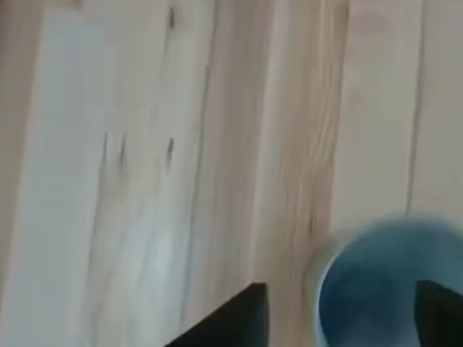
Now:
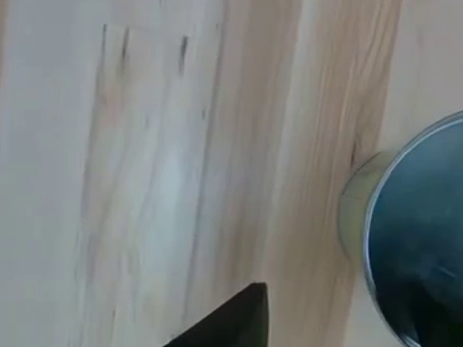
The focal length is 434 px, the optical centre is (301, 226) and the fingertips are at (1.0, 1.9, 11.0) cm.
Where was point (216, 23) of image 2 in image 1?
[196, 127]
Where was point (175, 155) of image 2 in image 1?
[166, 235]
